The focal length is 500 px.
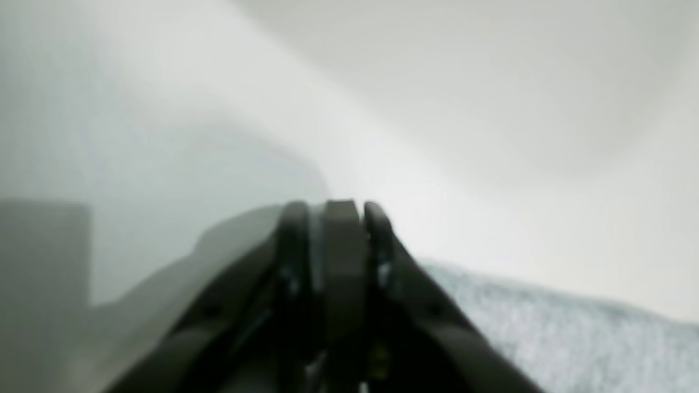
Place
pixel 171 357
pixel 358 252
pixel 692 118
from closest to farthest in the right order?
pixel 171 357 → pixel 358 252 → pixel 692 118

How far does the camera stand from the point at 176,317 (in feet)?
0.369

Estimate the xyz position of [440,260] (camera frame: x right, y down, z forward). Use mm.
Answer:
(22, 16, 122)

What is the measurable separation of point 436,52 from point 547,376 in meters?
0.084

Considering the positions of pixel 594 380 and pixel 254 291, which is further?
pixel 594 380

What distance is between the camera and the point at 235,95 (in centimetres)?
11.7

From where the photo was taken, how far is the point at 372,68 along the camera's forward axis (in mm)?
123

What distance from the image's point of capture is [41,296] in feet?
0.356

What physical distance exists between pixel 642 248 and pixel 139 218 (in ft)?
0.405

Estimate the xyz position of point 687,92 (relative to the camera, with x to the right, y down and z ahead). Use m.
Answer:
(0.086, -0.026, 0.135)

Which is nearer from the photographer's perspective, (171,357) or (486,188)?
(171,357)

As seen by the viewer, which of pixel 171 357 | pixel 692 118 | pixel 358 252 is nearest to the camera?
pixel 171 357

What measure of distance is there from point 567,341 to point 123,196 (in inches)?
4.40

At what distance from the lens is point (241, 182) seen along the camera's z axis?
115 millimetres

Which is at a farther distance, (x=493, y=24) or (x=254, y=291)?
(x=493, y=24)

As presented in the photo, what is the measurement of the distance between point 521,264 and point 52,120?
114mm

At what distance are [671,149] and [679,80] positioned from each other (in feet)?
0.059

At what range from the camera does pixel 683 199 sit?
13.3cm

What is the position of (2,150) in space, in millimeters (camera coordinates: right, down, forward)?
(-76, -10, 107)

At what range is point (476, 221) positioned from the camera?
0.125m

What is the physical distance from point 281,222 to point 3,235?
62mm

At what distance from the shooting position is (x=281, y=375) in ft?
0.306

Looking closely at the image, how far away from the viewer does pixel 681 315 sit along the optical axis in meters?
0.131
